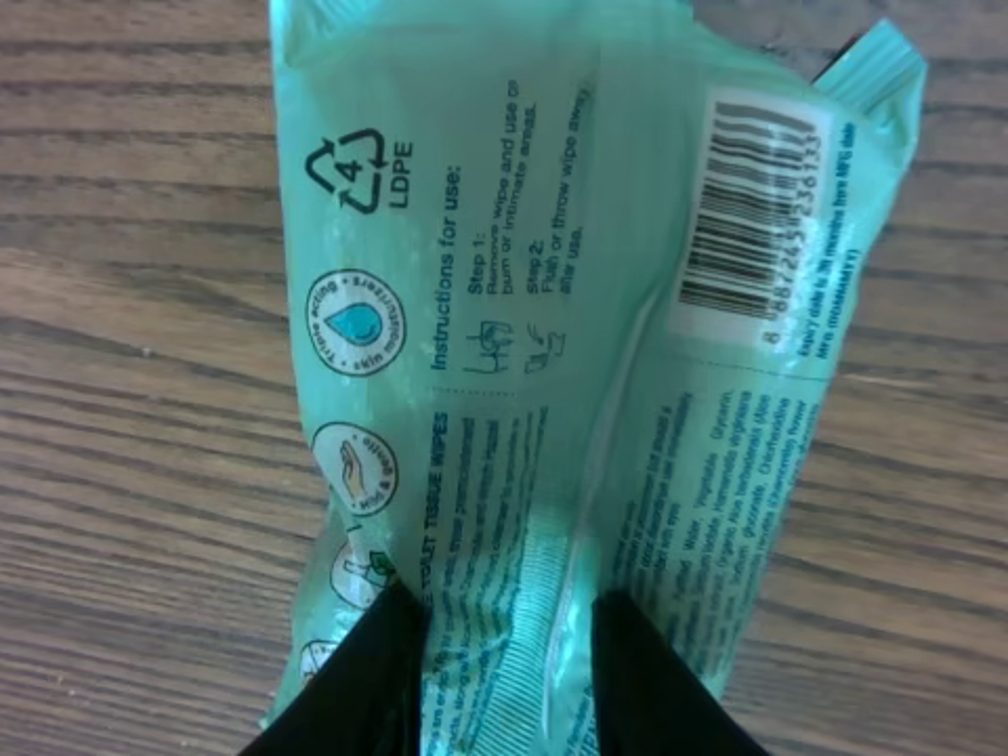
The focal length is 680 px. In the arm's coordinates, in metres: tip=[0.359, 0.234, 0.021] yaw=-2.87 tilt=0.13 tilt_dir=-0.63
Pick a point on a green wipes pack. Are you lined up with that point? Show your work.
Green wipes pack: pixel (586, 200)
Where the gripper would land: (526, 624)
Error right in the image ≈ 0.007 m
Error up in the image ≈ 0.057 m
Image right, in the arm's axes = (cos(yaw), sin(yaw)) = (cos(-2.87), sin(-2.87)) = (-0.963, -0.268)
Image up, in the arm's axes = (-sin(yaw), cos(yaw)) = (0.268, -0.963)
Move = error right × image right + error up × image up = 0.007 × (-0.963, -0.268) + 0.057 × (0.268, -0.963) = (0.009, -0.057) m
Goal = tip + move = (0.359, 0.234) + (0.009, -0.057) = (0.368, 0.177) m
Distance to move = √(0.009² + (-0.057)²) = 0.058 m
Lined up (within 0.02 m)? 0.058 ≥ 0.02, so no
